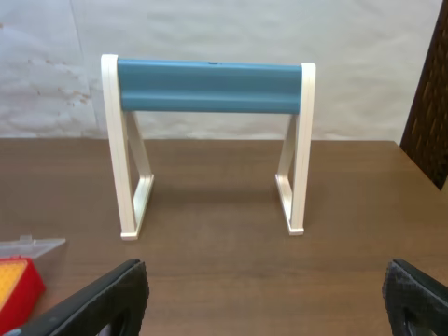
**How far is the stand near (x=209, y=86) beyond where the jaws currently end, along the gripper axis?
A) 3.9 inches B) 2.0 inches C) 7.6 inches D) 14.7 inches**
D) 14.7 inches

**To point directly at the tip box near (x=1, y=280), which way does the arm need to shift in the wrist camera view, upward or downward?
A) down B) up**
A) down

**Would the gripper still be short of the tip box near (x=1, y=280) after advancing 5 inches in the direction it points?
A) Yes B) No**
A) Yes

**Compared with the jaws, is the stand near (x=209, y=86) on the left or the right?
A) left B) right**
A) left

**L/R offset to the tip box near (x=1, y=280) from the tips?
A) left: 12.8 inches B) right: 12.8 inches**
A) left: 12.8 inches

